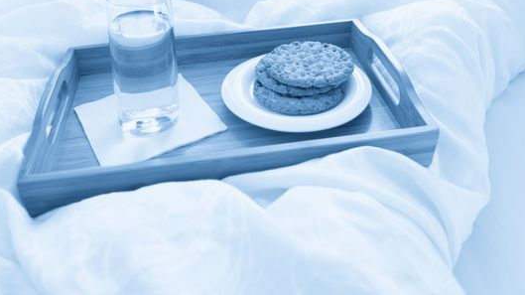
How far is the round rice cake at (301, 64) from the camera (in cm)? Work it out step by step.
Endpoints: (262, 63), (354, 63)
Real size: about 13.5 cm
Size in the image = 354 - 262 = 92 px
Focal length: about 560 px
Depth = focal length * real size / size in the image = 560 * 13.5 / 92 = 82.2 cm
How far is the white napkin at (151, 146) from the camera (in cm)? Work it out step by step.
Endpoints: (87, 140), (207, 103)
Real size: about 18.1 cm
Size in the image = sqrt((207 - 87)^2 + (140 - 103)^2) = 126 px
Depth = focal length * real size / size in the image = 560 * 18.1 / 126 = 80.4 cm
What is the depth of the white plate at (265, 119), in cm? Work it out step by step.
Endpoints: (221, 86), (369, 103)
Real size: about 21.6 cm
Size in the image = sqrt((369 - 221)^2 + (103 - 86)^2) = 149 px
Depth = focal length * real size / size in the image = 560 * 21.6 / 149 = 81.2 cm
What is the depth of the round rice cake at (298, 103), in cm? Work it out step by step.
Endpoints: (253, 93), (343, 98)
Real size: about 13.0 cm
Size in the image = sqrt((343 - 253)^2 + (98 - 93)^2) = 90 px
Depth = focal length * real size / size in the image = 560 * 13.0 / 90 = 80.9 cm
